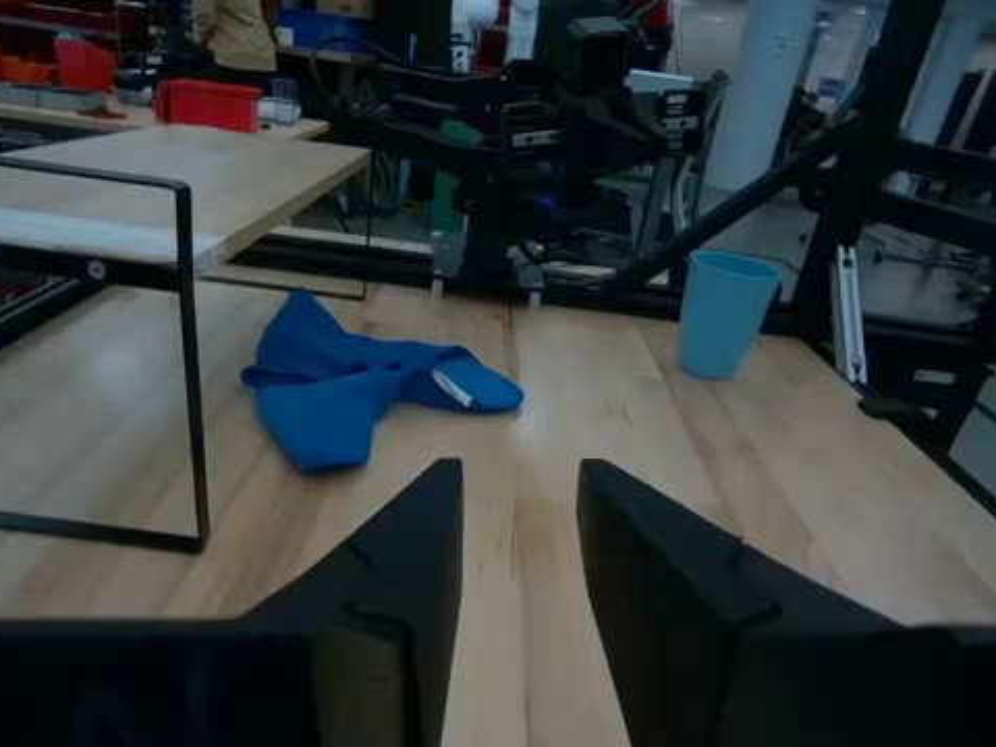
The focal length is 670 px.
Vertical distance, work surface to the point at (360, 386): 16 mm
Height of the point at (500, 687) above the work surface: 0 mm
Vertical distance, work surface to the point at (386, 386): 15 mm
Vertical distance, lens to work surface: 247 mm
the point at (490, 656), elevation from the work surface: 0 mm
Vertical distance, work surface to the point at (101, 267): 141 mm
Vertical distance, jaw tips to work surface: 182 mm
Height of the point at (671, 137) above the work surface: 195 mm
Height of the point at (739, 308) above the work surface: 68 mm
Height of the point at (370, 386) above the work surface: 16 mm
